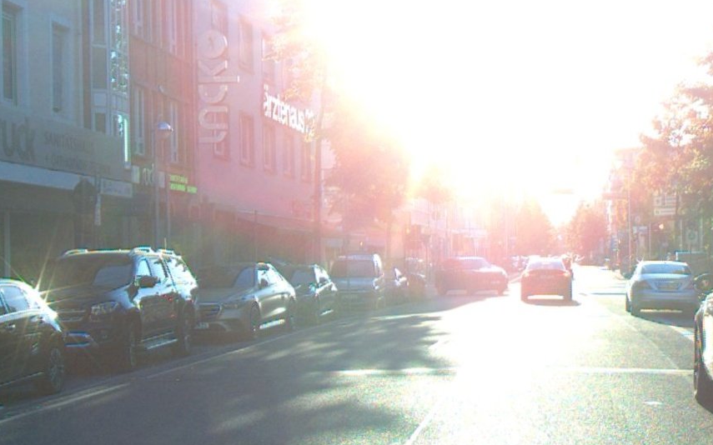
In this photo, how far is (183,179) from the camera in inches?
1475

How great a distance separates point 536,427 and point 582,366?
21.5ft

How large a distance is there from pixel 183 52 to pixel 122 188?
32.6ft

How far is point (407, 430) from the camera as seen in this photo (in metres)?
11.7

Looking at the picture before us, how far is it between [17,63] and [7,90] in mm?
540

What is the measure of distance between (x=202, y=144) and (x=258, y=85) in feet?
28.3

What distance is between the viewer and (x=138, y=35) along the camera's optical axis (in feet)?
114

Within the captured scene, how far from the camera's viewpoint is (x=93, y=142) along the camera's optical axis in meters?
27.8

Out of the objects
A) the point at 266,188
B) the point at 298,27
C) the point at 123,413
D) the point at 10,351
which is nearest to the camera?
the point at 123,413

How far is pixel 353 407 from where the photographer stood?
13.7 m

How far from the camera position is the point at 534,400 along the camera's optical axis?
1380cm

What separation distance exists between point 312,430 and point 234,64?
33.3 meters

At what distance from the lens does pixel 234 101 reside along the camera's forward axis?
145ft

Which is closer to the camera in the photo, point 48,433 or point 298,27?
point 48,433

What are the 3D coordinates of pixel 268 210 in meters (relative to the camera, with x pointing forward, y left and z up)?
(48.78, 3.10, 0.40)

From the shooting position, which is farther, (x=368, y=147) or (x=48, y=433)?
(x=368, y=147)

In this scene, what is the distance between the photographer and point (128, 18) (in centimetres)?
3271

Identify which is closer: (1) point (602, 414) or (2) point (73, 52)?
(1) point (602, 414)

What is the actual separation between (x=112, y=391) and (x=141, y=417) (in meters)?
3.62

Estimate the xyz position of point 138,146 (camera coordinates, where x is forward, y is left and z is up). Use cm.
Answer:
(3466, 544, 182)

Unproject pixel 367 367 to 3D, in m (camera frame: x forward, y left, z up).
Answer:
(18.90, -0.16, -1.93)

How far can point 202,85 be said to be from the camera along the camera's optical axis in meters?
39.7

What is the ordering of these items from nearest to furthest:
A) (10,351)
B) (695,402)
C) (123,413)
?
(695,402) → (123,413) → (10,351)
